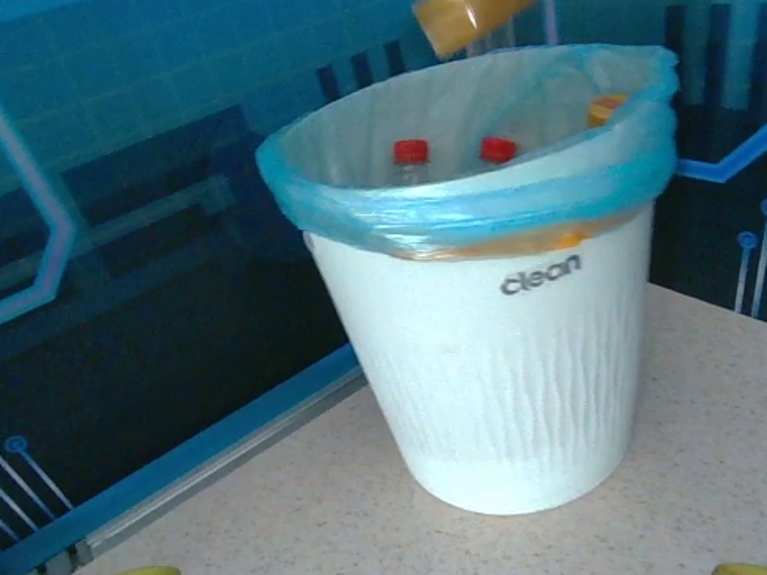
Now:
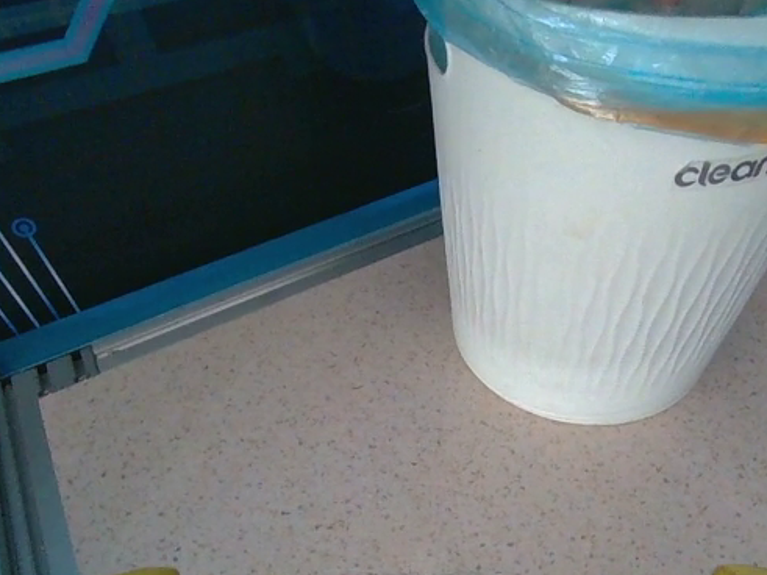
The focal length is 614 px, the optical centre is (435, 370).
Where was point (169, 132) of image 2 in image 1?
[131, 338]
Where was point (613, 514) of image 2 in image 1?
out of view
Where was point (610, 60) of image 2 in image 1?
[412, 219]
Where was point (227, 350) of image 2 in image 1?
[204, 515]
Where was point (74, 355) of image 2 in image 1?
[70, 549]
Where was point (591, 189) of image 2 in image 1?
[443, 313]
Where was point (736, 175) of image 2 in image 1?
[551, 276]
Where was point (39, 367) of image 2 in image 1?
[39, 568]
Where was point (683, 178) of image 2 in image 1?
[509, 288]
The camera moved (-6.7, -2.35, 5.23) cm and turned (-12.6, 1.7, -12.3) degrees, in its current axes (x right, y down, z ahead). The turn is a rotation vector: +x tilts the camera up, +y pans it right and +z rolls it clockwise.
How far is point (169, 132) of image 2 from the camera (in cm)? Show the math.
Match in image 1: (131, 338)
Lens distortion: small
With the camera's turn undone = (131, 338) rotated by (12.6, -1.7, 12.3) degrees = (122, 126)
Disparity in x = 122 - 169 = -47 px
Pixels from centre = 122 - 435 = -313 px
Depth = (focal length × move right - pixels from centre × move ahead) / disparity = (614 × (-6.7) - (-313) × 5.23) / (-47) = (-4113.8 - (-1636.99)) / (-47) = -2476.81 / (-47) = 52.7 cm
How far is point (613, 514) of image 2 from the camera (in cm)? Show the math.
Match in image 1: out of view, so can't triangulate
Depth by eye ≈ 42.2 cm
